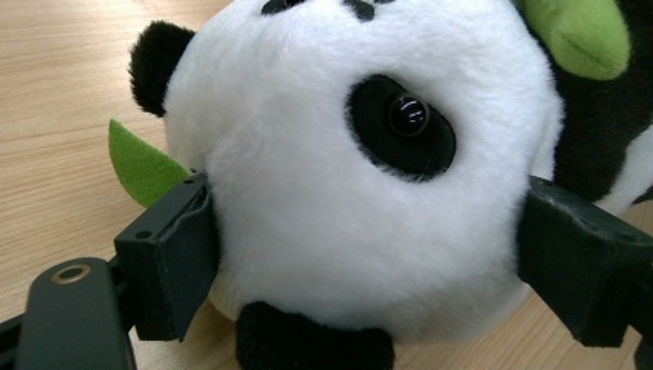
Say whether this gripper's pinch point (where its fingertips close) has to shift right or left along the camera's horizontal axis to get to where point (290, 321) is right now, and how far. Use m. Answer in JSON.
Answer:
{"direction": "left", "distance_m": 0.018}

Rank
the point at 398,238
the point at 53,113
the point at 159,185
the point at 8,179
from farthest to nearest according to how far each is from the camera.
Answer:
the point at 53,113
the point at 8,179
the point at 159,185
the point at 398,238

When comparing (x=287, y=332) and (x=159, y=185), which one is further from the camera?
(x=159, y=185)

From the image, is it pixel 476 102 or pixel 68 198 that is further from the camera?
pixel 68 198

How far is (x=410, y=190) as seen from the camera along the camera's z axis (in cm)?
7.2

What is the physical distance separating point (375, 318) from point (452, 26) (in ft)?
0.219

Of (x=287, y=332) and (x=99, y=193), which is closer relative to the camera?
(x=287, y=332)

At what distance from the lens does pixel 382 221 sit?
7.1 cm

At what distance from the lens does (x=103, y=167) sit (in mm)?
148

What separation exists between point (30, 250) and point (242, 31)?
0.114 metres

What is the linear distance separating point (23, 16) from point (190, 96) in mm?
180

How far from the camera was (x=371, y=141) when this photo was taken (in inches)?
2.86

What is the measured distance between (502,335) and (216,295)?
0.130m

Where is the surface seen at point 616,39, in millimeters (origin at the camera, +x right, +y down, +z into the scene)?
(70, -35, 80)

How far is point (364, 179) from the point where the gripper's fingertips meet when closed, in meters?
0.040

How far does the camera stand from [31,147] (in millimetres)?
145

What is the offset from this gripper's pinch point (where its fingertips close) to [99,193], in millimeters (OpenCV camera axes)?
(-106, 2, 29)

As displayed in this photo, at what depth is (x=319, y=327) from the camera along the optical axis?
0.077m

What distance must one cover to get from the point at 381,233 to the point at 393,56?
0.125 feet

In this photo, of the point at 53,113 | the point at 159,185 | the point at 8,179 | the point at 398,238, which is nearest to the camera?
the point at 398,238

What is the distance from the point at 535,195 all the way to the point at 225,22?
0.291ft

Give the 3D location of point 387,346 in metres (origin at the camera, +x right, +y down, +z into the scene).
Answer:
(0.014, 0.036, 0.075)

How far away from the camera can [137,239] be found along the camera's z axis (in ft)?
0.206

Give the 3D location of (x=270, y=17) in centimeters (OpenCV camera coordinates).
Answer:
(-1.3, -4.0, 7.9)

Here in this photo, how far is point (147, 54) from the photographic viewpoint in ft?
0.333

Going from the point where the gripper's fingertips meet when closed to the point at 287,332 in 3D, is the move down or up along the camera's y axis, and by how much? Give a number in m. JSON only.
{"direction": "down", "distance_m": 0.031}

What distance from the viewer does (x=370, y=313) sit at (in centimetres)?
7.5
